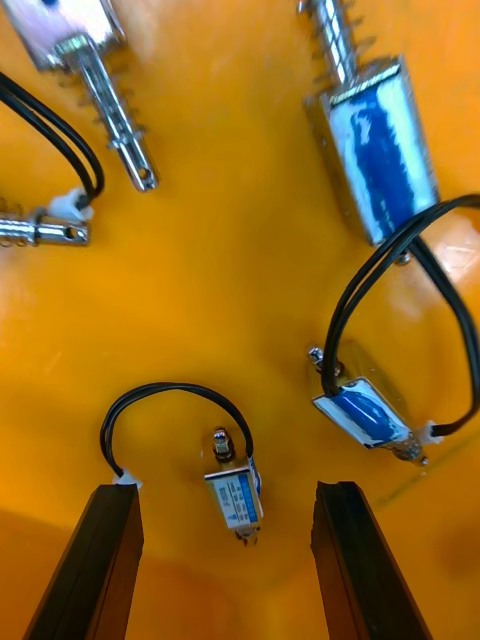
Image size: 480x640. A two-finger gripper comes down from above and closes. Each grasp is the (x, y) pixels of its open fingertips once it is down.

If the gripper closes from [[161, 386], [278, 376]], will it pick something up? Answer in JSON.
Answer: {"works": false, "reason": "misses"}

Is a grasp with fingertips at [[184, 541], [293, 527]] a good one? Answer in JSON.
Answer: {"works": false, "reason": "misses"}

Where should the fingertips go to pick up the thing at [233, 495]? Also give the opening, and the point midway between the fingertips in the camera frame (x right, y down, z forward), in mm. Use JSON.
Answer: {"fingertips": [[170, 460], [290, 443]], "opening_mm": 37, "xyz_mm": [0, 44, 121]}

